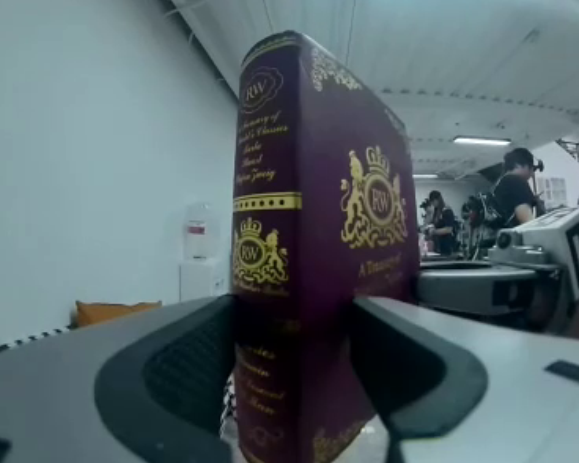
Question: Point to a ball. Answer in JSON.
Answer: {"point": null}

Question: How far back from the lens is the spot at pixel (471, 76) (inches)? Answer in JSON.
Answer: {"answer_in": 78.1}

Question: Locate the book with one point. Answer in JSON.
Answer: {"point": [313, 255]}

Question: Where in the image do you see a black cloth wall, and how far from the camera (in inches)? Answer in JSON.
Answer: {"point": null, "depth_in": null}

Question: Judge whether the spot at pixel (79, 189) lies more than 20 in away from the camera. Answer in JSON.
Answer: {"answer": true}

